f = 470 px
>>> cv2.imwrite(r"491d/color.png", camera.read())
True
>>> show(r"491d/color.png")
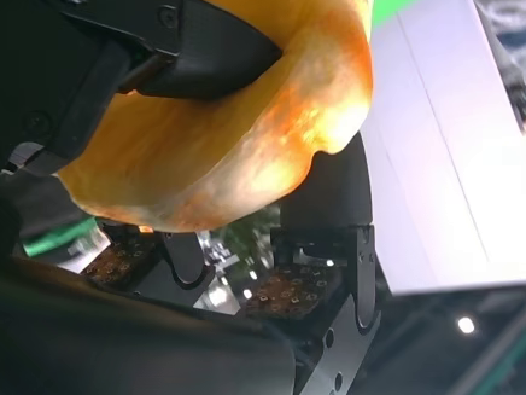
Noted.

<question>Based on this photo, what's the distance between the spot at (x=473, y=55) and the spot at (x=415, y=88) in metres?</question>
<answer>0.32</answer>
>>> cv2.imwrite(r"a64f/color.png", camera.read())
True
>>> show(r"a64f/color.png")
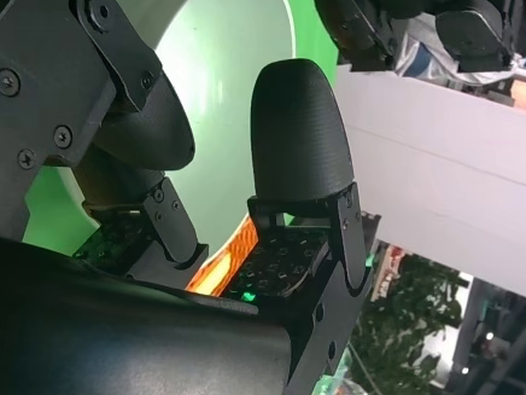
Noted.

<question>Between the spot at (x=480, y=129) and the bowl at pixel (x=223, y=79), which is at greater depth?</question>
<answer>spot at (x=480, y=129)</answer>
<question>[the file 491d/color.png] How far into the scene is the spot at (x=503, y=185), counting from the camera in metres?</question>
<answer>2.20</answer>
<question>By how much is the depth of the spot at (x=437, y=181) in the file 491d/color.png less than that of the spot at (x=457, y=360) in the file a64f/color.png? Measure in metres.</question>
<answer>2.94</answer>
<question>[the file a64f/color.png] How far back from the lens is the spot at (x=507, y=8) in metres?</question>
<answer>0.24</answer>
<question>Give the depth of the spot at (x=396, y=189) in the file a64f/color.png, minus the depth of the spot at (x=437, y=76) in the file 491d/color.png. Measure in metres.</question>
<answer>0.39</answer>
